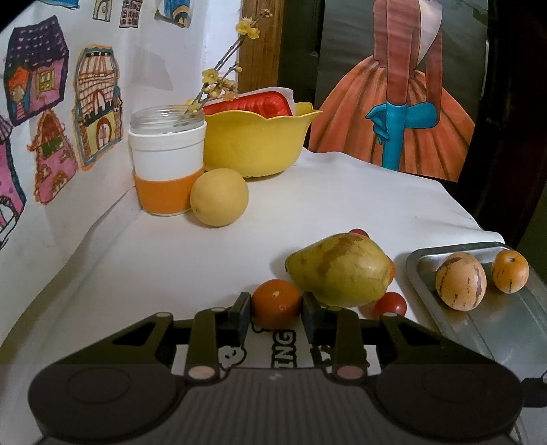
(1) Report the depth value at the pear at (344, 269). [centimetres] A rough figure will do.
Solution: Approximately 15 cm
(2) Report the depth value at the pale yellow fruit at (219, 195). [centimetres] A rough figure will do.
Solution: Approximately 23 cm
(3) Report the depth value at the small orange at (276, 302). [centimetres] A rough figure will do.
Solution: Approximately 15 cm
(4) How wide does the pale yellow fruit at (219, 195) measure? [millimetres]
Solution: Approximately 57 mm
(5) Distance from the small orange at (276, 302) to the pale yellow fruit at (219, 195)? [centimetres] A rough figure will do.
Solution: Approximately 12 cm
